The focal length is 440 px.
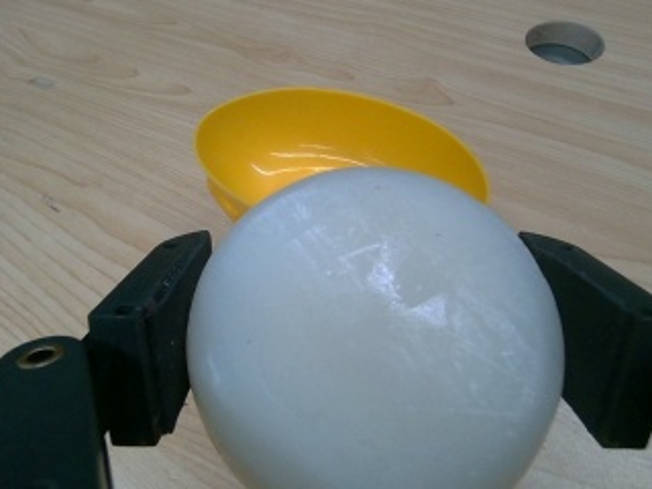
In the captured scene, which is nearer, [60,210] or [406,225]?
[406,225]

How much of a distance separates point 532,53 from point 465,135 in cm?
9.3

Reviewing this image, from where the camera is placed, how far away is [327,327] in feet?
0.219

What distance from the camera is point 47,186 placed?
0.263 metres

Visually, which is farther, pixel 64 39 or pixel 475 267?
pixel 64 39

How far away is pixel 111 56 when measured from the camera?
0.334m

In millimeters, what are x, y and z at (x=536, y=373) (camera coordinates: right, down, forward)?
(32, 20, 68)

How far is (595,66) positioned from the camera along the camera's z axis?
0.284 m

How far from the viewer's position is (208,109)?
0.951 ft

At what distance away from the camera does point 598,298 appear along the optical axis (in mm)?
75

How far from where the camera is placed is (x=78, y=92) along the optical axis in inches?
12.27

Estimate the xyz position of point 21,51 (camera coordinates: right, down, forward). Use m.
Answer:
(-0.241, -0.153, 0.348)

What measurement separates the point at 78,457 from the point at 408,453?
4.1cm

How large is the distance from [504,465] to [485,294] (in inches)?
0.98

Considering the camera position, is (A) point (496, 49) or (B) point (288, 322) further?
(A) point (496, 49)

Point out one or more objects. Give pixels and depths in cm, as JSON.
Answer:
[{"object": "glossy white ball", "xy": [373, 337], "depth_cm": 6.6}, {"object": "empty yellow bowl", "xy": [302, 137], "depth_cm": 21.7}]

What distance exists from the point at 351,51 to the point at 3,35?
0.292m

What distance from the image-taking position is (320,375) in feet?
0.212
